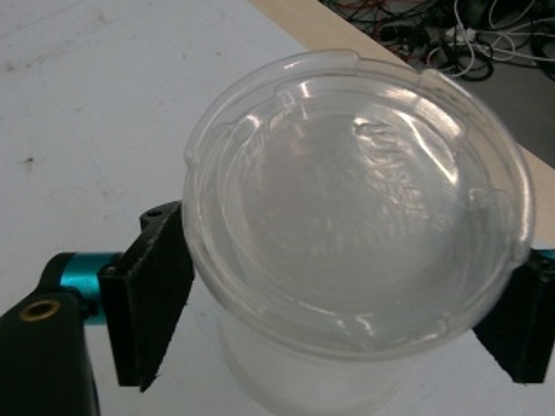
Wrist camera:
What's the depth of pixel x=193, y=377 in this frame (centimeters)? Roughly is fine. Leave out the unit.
21
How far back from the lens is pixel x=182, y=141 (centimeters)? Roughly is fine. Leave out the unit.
29
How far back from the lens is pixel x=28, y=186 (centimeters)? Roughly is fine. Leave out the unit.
28
